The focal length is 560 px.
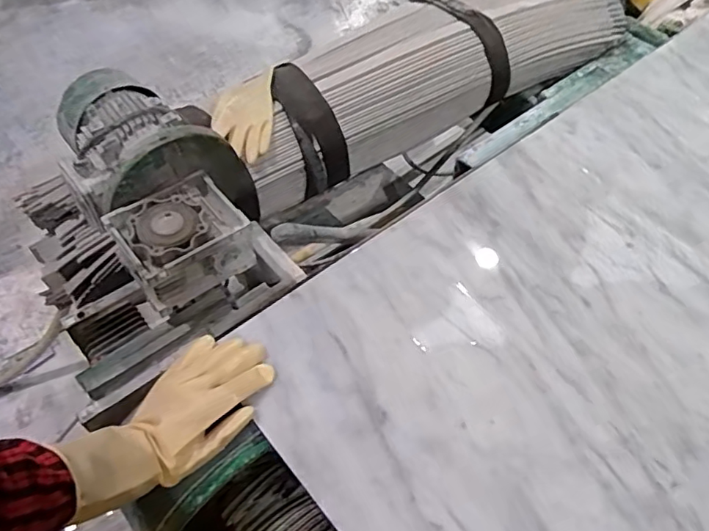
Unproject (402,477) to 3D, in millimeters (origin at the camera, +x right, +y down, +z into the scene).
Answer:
(50, 220, 577)

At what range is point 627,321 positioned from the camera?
692 mm

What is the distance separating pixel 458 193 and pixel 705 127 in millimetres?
451

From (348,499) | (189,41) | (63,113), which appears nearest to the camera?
(348,499)

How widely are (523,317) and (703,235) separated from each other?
30.6 centimetres

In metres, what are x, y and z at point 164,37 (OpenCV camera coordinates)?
(-0.643, -0.773, 1.893)

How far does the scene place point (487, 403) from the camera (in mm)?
632

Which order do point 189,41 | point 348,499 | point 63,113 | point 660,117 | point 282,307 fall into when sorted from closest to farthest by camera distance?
point 348,499, point 282,307, point 63,113, point 660,117, point 189,41

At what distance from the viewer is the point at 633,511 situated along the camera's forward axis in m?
0.566

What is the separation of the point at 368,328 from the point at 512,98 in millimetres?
738

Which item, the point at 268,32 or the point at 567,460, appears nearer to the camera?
the point at 567,460

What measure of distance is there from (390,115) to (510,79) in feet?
0.921

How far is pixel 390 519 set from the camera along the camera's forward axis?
1.810ft

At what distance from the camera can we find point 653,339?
2.227 feet

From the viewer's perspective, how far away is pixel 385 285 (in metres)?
0.708

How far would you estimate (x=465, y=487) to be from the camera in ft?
1.885

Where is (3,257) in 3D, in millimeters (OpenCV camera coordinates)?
(-922, -20, 1464)

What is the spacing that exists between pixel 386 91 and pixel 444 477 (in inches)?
28.17

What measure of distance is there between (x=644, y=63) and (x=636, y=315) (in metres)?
0.558

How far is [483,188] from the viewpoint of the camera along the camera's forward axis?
2.665ft

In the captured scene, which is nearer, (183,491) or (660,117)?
(183,491)

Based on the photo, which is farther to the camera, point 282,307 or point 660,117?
point 660,117

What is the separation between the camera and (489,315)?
69.5 cm
